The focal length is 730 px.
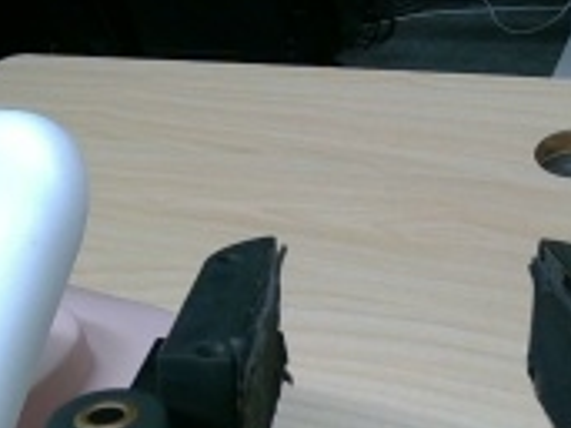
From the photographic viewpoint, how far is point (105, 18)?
1.718 meters

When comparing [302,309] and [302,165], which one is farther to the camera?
[302,165]

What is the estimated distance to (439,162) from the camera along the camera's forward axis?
0.441 metres

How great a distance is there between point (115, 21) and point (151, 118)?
1280mm

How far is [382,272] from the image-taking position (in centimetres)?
37.8

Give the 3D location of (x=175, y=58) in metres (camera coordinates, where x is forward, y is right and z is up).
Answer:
(1.826, -0.265, 0.379)

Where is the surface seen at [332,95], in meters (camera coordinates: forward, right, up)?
(0.532, 0.035, 0.086)

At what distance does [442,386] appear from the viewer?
12.36 inches

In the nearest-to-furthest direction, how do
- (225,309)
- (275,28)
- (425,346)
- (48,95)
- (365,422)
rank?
(225,309) → (365,422) → (425,346) → (48,95) → (275,28)

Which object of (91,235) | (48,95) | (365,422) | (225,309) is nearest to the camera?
(225,309)

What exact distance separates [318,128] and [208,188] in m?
0.088

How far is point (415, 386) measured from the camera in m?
0.317

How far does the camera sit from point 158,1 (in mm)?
1743

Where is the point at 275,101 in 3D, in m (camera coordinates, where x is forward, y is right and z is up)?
(0.540, -0.006, 0.082)

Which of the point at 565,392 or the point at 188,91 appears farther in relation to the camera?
the point at 188,91

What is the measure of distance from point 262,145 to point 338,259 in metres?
0.134

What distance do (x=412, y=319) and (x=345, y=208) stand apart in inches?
3.83

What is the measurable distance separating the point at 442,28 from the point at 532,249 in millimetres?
1636

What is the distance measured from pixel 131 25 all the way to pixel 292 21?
0.383 m

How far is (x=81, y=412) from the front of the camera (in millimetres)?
70

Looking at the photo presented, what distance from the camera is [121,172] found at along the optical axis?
511 mm

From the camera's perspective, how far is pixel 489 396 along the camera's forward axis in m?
0.304

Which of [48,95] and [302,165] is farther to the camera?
[48,95]
